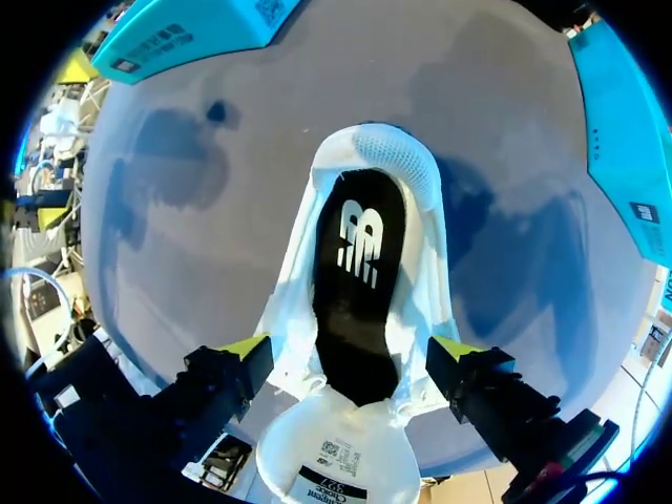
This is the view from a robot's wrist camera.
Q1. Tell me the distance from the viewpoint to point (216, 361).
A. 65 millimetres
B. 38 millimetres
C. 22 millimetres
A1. A

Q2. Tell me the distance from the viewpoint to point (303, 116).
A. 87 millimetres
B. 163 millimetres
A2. B

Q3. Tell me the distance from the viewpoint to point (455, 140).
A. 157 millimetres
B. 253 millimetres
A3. A

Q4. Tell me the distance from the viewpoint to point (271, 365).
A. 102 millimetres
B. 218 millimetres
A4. A

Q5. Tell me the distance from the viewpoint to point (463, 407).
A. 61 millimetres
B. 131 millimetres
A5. A

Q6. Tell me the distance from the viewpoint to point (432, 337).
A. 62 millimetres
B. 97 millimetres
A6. B

